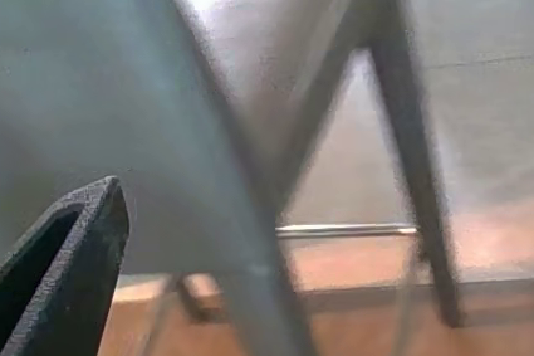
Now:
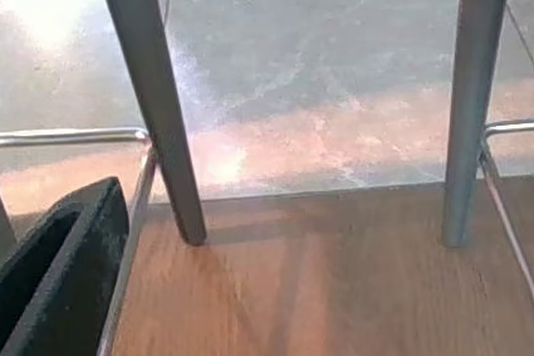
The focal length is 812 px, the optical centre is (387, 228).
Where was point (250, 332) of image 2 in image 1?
out of view
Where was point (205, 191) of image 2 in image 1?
[461, 274]
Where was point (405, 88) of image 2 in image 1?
out of view
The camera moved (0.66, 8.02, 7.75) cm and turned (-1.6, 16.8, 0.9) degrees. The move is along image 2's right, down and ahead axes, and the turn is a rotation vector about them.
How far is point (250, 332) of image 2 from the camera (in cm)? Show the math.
Same point in image 1: out of view, so can't triangulate
Depth by eye ≈ 90.7 cm
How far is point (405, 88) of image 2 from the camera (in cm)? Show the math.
Same point in image 1: out of view, so can't triangulate
Depth by eye ≈ 122.7 cm
